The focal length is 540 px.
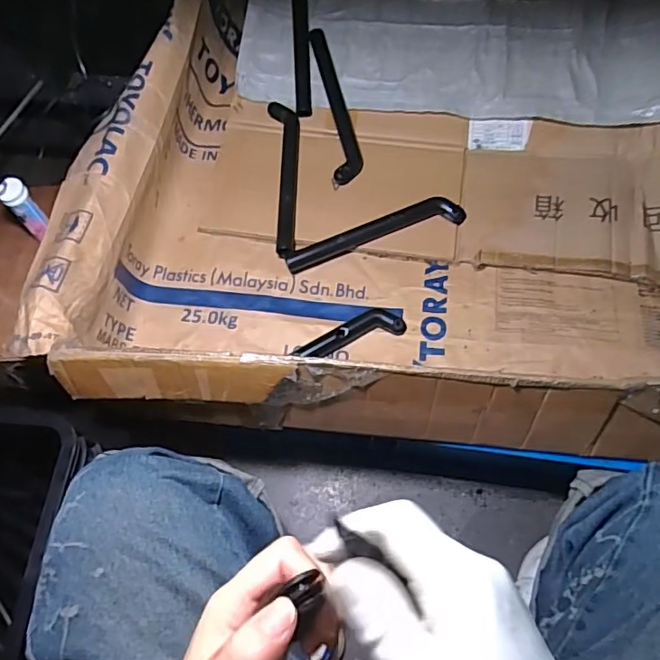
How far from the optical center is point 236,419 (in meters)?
0.647

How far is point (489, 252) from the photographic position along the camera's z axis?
2.324 ft

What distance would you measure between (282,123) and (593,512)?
63.1cm

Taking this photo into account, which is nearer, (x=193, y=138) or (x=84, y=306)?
(x=84, y=306)

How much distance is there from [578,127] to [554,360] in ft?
1.041

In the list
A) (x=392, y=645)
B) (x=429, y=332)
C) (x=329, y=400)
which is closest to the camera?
(x=392, y=645)

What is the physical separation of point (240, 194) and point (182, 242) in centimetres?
10.7

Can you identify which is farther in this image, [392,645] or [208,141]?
[208,141]

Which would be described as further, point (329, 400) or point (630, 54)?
point (630, 54)

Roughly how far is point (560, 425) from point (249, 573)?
420 mm

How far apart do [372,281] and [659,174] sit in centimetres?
39.4

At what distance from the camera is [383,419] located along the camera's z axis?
61.7 cm

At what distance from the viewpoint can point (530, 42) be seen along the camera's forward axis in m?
0.756

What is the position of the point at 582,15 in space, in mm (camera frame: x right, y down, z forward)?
(343, -426, 738)

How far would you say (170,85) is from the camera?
2.318ft

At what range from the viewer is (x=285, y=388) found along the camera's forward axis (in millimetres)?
561

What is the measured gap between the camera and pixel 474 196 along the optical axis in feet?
2.447

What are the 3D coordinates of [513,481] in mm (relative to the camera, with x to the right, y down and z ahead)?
(281, 231, 832)

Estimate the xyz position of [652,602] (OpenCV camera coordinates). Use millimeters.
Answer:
(231, 195, 390)

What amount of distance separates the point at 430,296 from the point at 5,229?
1.927 ft

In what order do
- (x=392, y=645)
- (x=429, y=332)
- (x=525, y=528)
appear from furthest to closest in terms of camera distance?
(x=525, y=528) → (x=429, y=332) → (x=392, y=645)

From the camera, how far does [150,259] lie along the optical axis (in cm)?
73.6

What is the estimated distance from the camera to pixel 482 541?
2.648ft
